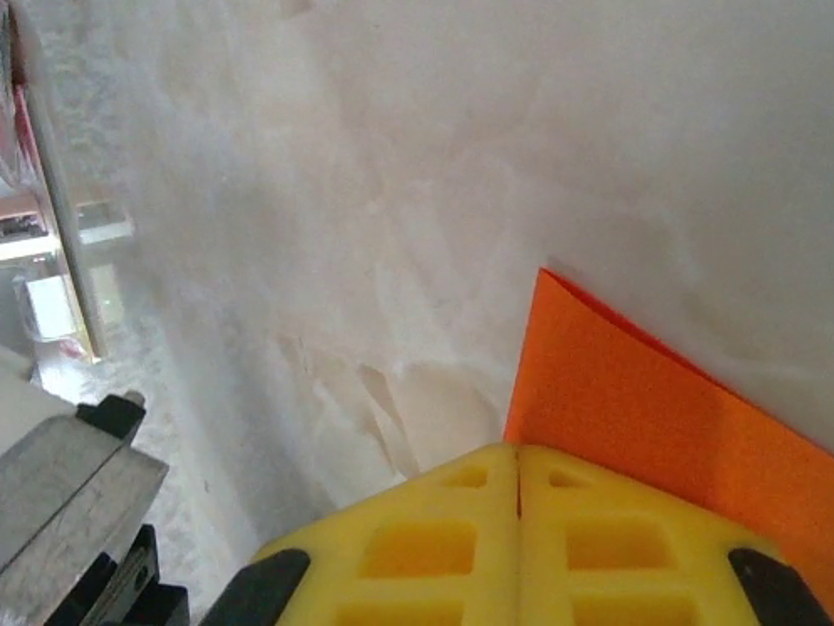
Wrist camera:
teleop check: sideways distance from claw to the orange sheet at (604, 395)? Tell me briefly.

About 1.0 cm to the right.

